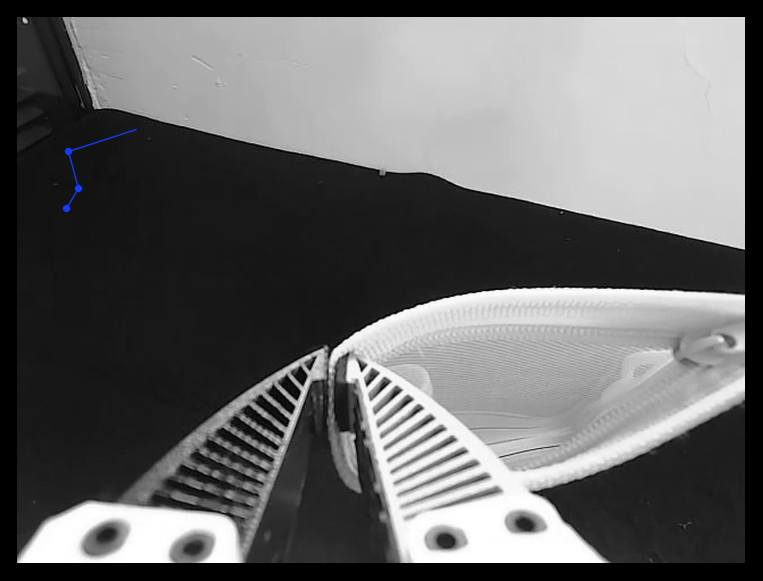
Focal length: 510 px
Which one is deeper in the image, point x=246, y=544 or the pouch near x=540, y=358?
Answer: pouch near x=540, y=358
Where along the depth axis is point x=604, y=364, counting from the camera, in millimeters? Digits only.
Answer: 182
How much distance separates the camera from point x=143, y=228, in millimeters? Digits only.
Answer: 528
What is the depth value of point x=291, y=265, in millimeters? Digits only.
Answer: 503
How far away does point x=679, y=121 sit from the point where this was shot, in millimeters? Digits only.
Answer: 504
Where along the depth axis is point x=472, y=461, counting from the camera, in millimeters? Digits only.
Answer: 97
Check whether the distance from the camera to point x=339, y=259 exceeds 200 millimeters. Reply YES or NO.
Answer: YES
